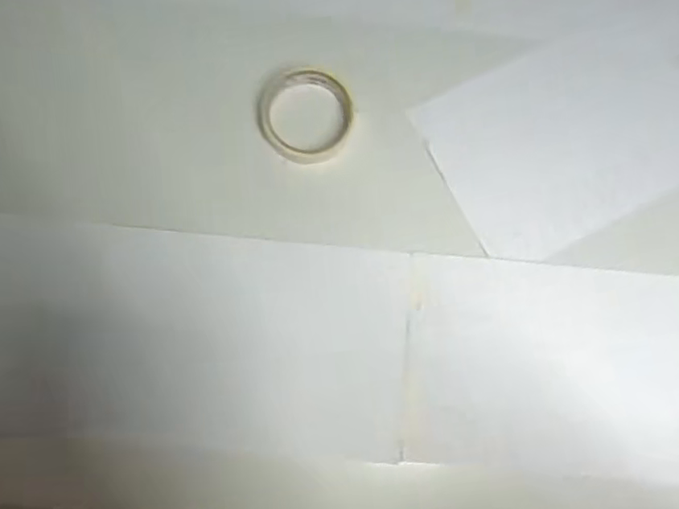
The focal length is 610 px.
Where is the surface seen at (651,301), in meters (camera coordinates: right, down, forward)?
(0.288, 0.043, 0.581)

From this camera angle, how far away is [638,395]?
59.0cm

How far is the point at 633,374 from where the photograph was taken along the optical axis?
590 millimetres

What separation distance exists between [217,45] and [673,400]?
576 millimetres

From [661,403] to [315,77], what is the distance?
17.51 inches

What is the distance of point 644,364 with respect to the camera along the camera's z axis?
58.7 centimetres

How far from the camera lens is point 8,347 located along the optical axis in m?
0.571

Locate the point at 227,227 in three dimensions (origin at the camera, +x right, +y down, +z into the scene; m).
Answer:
(-0.131, -0.031, 0.700)

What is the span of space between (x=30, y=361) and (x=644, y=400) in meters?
0.587

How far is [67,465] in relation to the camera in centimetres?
59.5

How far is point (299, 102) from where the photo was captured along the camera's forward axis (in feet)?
1.934

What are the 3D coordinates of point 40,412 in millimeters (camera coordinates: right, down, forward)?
(-293, 155, 587)

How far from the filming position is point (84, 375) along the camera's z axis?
2.002ft

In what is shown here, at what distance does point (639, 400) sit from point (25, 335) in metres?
0.590

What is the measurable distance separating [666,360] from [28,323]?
60.5cm

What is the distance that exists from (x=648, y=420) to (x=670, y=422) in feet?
0.060

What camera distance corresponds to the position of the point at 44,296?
591mm

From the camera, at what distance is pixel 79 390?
608mm
